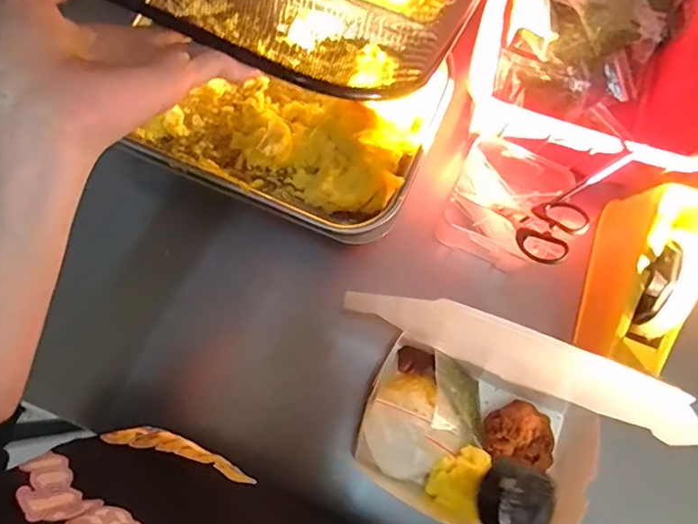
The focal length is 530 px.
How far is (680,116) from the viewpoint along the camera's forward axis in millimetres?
513

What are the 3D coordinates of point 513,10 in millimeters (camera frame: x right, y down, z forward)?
(166, -254, 537)

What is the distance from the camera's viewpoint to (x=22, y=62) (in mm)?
199

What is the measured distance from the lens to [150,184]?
49.6 centimetres

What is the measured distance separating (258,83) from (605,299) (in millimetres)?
395

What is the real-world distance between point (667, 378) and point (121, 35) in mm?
732

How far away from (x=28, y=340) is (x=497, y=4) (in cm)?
48.2

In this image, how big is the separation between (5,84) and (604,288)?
1.587 ft

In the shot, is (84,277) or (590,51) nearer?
(84,277)

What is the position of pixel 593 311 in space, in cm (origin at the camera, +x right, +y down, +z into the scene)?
(23.2, 4.7, 50.4)

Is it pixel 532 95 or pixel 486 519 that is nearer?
pixel 486 519

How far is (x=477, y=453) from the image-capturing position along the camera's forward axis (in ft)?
1.431

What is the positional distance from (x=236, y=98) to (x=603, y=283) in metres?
0.401

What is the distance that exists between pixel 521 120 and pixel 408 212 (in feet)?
0.440

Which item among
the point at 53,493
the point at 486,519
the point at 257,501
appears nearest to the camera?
the point at 53,493

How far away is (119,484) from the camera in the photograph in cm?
42.3

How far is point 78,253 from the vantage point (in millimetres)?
455

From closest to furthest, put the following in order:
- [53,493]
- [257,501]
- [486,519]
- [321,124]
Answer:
[53,493], [486,519], [257,501], [321,124]

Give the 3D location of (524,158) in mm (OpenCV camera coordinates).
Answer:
(167, -99, 506)

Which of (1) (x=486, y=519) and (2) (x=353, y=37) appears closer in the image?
(1) (x=486, y=519)

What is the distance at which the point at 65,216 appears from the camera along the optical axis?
0.226m

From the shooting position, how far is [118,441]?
0.403 metres

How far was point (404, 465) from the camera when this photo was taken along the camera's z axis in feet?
1.431
